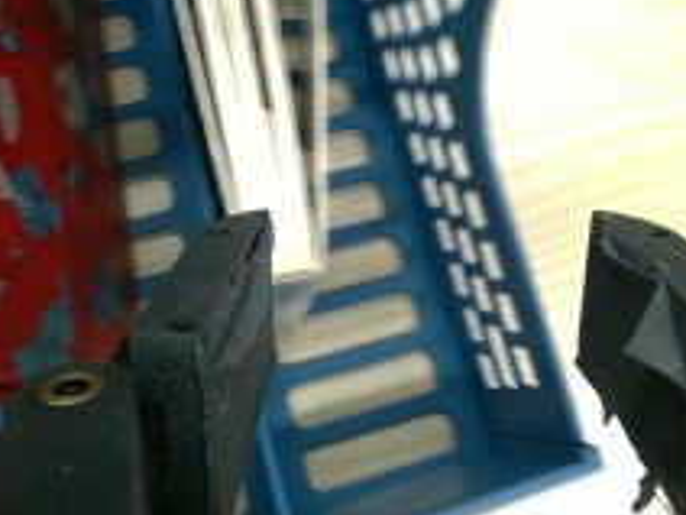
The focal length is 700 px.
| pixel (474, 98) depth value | 200 mm |
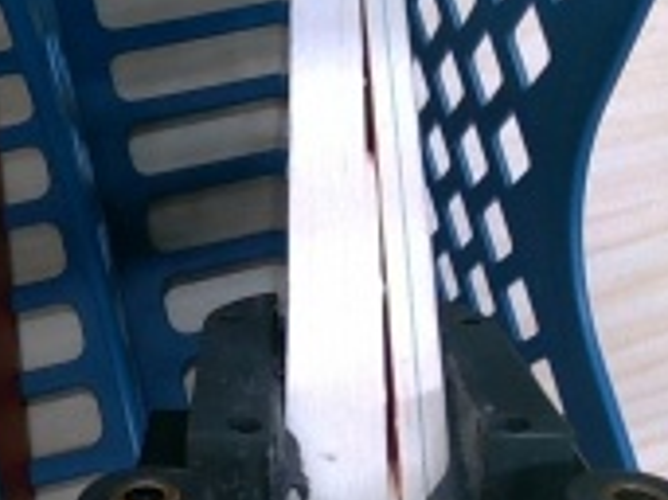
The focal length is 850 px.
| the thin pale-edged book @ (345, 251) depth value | 105 mm |
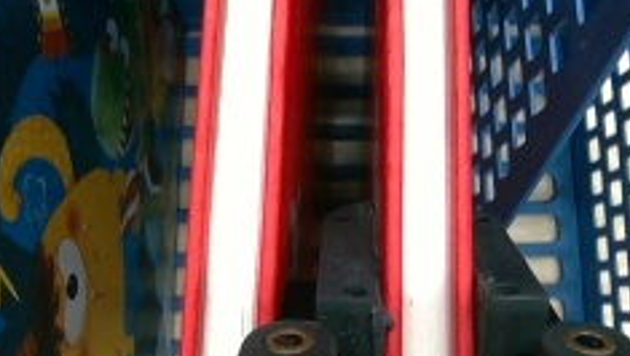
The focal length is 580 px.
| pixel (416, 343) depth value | 77 mm |
